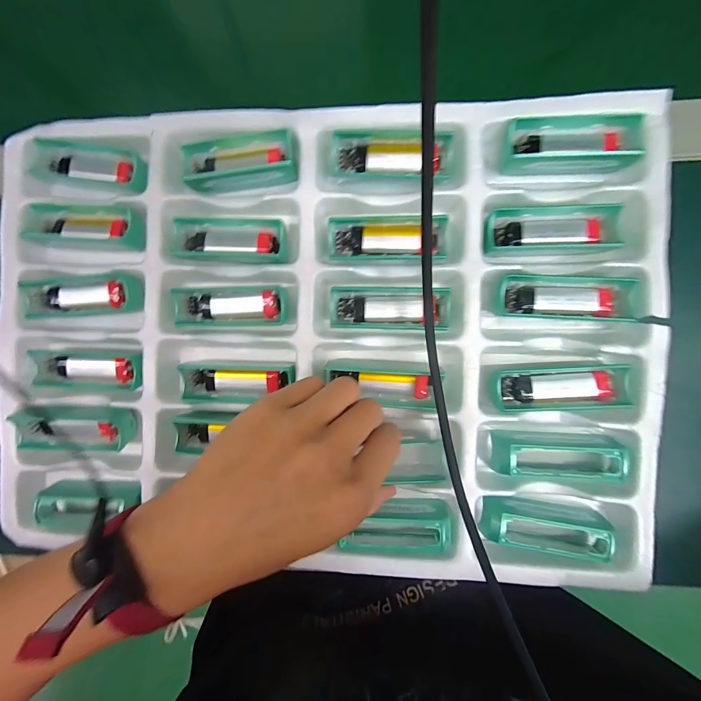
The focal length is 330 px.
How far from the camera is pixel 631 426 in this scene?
214 mm

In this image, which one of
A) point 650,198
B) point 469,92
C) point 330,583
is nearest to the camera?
point 650,198

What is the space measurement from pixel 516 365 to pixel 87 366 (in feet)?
1.018

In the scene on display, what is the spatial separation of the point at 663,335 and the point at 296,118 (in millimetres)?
270

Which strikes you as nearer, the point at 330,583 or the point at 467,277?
the point at 467,277

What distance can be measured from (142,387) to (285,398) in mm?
131

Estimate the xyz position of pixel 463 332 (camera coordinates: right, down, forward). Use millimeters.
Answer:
(75, -12, 222)

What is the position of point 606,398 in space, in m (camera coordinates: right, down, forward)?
(0.165, 0.031, 0.216)

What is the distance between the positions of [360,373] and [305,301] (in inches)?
2.46

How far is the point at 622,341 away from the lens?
0.215m

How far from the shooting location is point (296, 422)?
164mm

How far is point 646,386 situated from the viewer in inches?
8.32

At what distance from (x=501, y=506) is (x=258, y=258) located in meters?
0.239

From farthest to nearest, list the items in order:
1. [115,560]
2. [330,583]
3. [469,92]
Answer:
1. [469,92]
2. [330,583]
3. [115,560]

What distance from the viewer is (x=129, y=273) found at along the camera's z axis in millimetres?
238

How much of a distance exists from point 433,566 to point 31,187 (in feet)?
1.297

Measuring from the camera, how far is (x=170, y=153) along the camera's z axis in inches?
9.26

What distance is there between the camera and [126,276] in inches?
9.36

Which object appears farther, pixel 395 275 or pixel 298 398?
pixel 395 275

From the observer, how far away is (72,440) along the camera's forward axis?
24.1 cm

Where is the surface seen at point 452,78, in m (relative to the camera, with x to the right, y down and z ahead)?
(0.254, -0.677, 0.831)

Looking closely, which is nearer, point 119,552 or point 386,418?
point 119,552

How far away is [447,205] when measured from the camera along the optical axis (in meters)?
0.232
